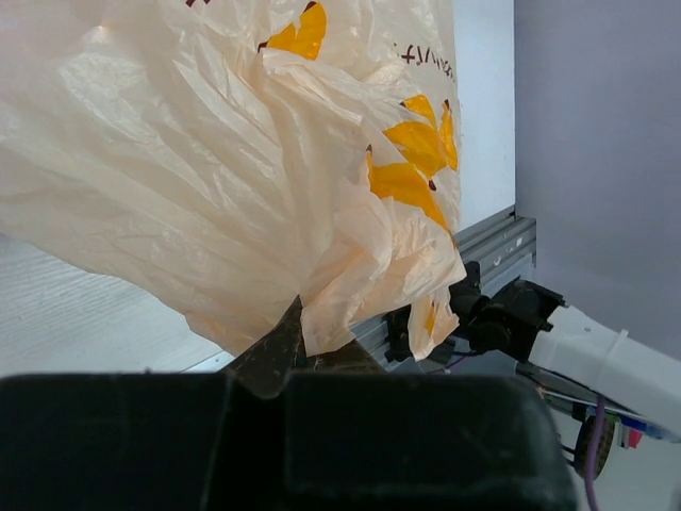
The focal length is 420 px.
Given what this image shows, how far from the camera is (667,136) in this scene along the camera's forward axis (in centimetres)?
56.1

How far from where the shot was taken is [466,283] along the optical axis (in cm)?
60.2

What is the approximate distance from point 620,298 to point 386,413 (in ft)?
2.62

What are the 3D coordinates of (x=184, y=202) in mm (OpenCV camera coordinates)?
(-54, -21, 152)

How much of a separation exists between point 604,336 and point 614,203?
31.4cm

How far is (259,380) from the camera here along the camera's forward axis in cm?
7.6

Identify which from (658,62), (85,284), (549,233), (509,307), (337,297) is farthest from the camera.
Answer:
(549,233)

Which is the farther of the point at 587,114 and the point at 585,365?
the point at 587,114

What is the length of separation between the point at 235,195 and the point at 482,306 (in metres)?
0.42

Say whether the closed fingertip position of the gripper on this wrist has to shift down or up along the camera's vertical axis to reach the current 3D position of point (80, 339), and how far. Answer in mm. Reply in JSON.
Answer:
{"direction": "down", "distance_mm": 38}

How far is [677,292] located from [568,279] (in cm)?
15.0

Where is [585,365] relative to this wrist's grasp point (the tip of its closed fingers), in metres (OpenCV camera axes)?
(0.256, 0.088, 0.259)

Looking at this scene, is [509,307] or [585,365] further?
[509,307]

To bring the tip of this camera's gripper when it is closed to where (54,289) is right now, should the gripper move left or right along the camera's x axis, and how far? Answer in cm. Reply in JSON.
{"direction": "left", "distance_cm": 17.7}

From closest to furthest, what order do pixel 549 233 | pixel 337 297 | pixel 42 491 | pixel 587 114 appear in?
pixel 42 491
pixel 337 297
pixel 587 114
pixel 549 233

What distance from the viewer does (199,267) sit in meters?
0.15

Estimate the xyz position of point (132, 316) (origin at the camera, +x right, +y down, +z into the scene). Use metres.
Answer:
(-0.148, 0.042, 0.307)

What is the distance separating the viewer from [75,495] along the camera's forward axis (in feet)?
0.09

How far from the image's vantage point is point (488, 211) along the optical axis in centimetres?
63.4

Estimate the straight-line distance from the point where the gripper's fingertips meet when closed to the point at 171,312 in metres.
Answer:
0.22

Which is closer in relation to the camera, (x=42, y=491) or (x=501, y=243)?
(x=42, y=491)

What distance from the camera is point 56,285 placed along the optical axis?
27.1cm

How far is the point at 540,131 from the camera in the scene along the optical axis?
0.67 metres

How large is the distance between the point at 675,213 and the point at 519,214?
219 millimetres

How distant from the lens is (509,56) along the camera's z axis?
60.4 centimetres

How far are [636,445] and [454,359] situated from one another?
1.11 meters

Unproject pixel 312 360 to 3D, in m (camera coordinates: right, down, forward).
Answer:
(-0.004, 0.022, 0.090)
